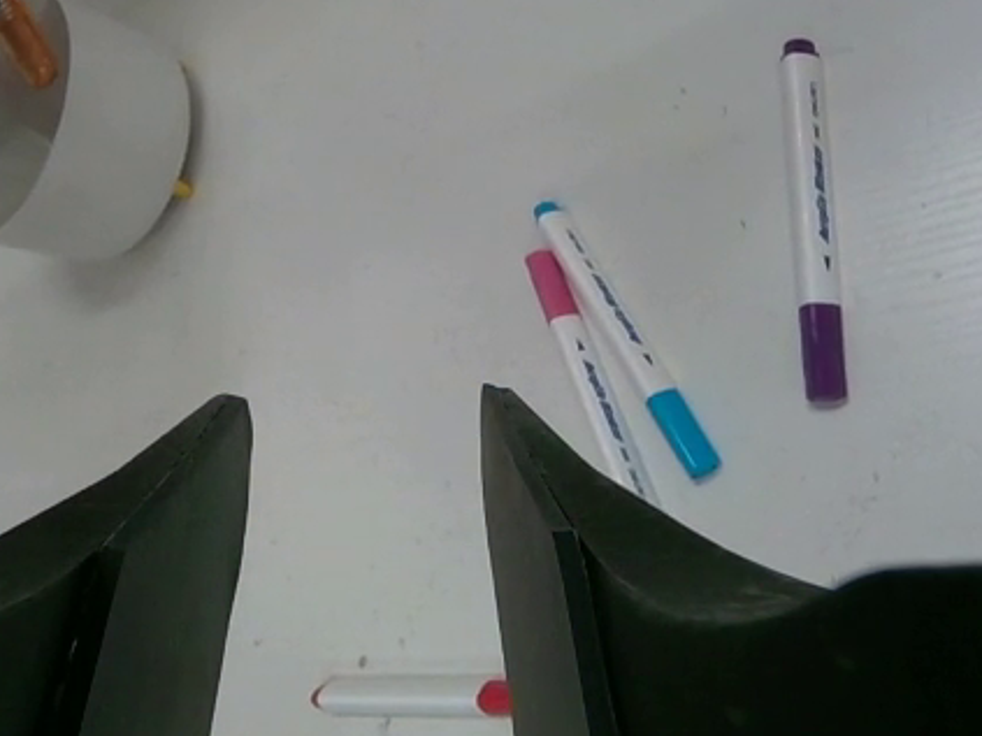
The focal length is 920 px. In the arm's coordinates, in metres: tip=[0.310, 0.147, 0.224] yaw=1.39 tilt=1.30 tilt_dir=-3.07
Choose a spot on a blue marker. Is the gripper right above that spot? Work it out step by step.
Blue marker: pixel (630, 344)
Spot straight below the gripper: (810, 499)
Error right in the image ≈ -0.053 m
Error up in the image ≈ 0.060 m
Image right, in the arm's axes = (cos(yaw), sin(yaw)) = (cos(1.39), sin(1.39)) = (0.180, 0.984)
Image up, in the arm's axes = (-sin(yaw), cos(yaw)) = (-0.984, 0.180)
Move = error right × image right + error up × image up = -0.053 × (0.180, 0.984) + 0.060 × (-0.984, 0.180) = (-0.069, -0.041) m
Goal = tip + move = (0.310, 0.147) + (-0.069, -0.041) = (0.241, 0.106) m
Length of the move = √((-0.069)² + (-0.041)²) = 0.080 m
Lined up (within 0.02 m)? 0.080 ≥ 0.02, so no
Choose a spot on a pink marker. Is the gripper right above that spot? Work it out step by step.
Pink marker: pixel (579, 368)
Spot straight below the gripper: (810, 499)
Error right in the image ≈ -0.074 m
Error up in the image ≈ 0.055 m
Image right, in the arm's axes = (cos(yaw), sin(yaw)) = (cos(1.39), sin(1.39)) = (0.180, 0.984)
Image up, in the arm's axes = (-sin(yaw), cos(yaw)) = (-0.984, 0.180)
Move = error right × image right + error up × image up = -0.074 × (0.180, 0.984) + 0.055 × (-0.984, 0.180) = (-0.067, -0.063) m
Goal = tip + move = (0.310, 0.147) + (-0.067, -0.063) = (0.243, 0.084) m
Length of the move = √((-0.067)² + (-0.063)²) = 0.092 m
Lined up (within 0.02 m)? 0.092 ≥ 0.02, so no
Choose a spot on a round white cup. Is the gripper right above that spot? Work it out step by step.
Round white cup: pixel (82, 138)
Spot straight below the gripper: (810, 499)
Error right in the image ≈ -0.311 m
Error up in the image ≈ 0.206 m
Image right, in the arm's axes = (cos(yaw), sin(yaw)) = (cos(1.39), sin(1.39)) = (0.180, 0.984)
Image up, in the arm's axes = (-sin(yaw), cos(yaw)) = (-0.984, 0.180)
Move = error right × image right + error up × image up = -0.311 × (0.180, 0.984) + 0.206 × (-0.984, 0.180) = (-0.259, -0.269) m
Goal = tip + move = (0.310, 0.147) + (-0.259, -0.269) = (0.051, -0.122) m
Length of the move = √((-0.259)² + (-0.269)²) = 0.373 m
Lined up (within 0.02 m)? 0.373 ≥ 0.02, so no
